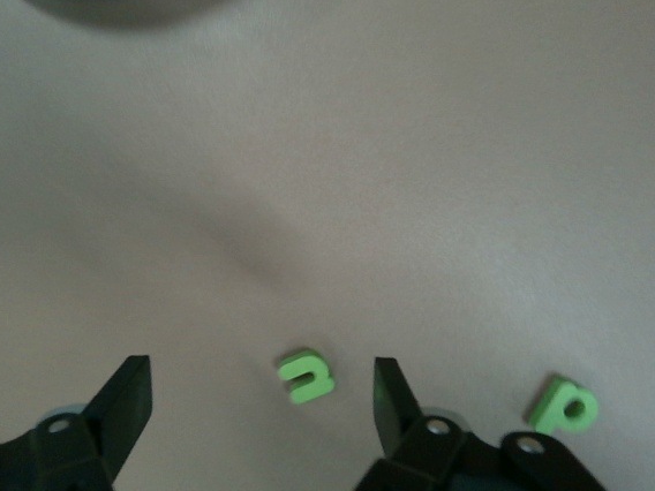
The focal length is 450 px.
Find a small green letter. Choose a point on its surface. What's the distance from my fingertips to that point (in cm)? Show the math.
Where the fingertips would meet: pixel (261, 388), depth ≈ 16.4 cm
Small green letter: pixel (305, 369), depth ≈ 23.0 cm
Forward = object depth − fingertip depth = 23.0 − 16.4 = 6.6 cm
Right of the fingertips ≈ 1.8 cm
Down from the fingertips ≈ 1.5 cm
Distance = √(forward² + right² + down²) = √(6.6² + 1.8² + 1.5²) = 7.0 cm
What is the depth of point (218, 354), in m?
0.23
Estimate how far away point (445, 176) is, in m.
0.22
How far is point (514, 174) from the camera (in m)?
0.22
